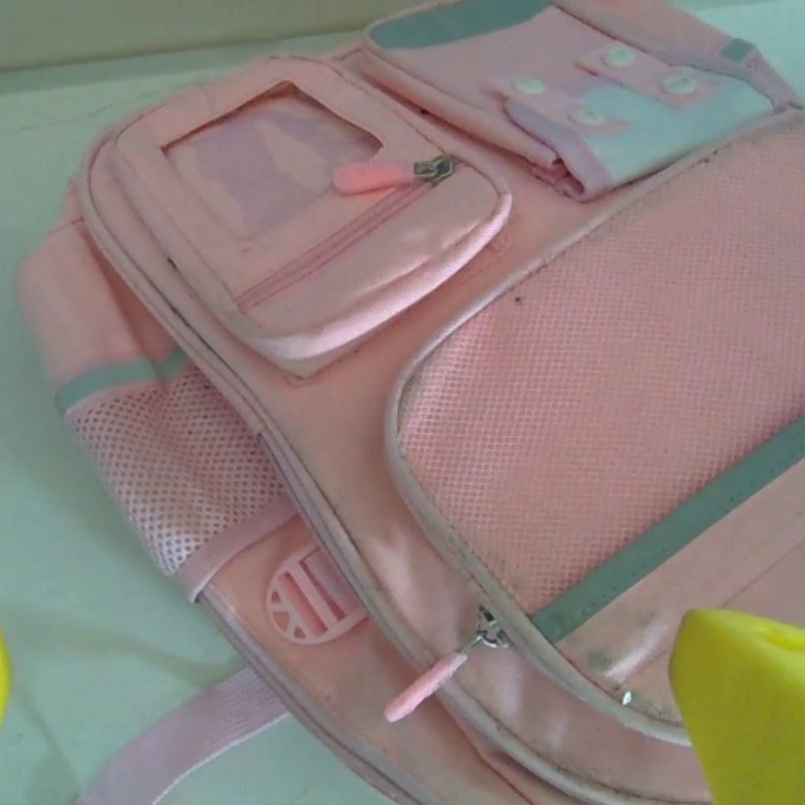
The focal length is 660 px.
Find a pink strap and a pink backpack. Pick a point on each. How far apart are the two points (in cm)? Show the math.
Pink strap: at (238, 708), depth: about 27.0 cm
Pink backpack: at (448, 327), depth: about 21.3 cm
Difference across the image: about 16.9 cm
Depth difference = 27.0 - 21.3 = 5.7 cm
Straight-line distance = sqrt(difference across the image^2 + depth difference^2) = sqrt(16.9^2 + 5.7^2) = 17.8 cm
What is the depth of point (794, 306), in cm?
22.0
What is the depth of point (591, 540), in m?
0.19
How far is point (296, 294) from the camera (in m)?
0.22
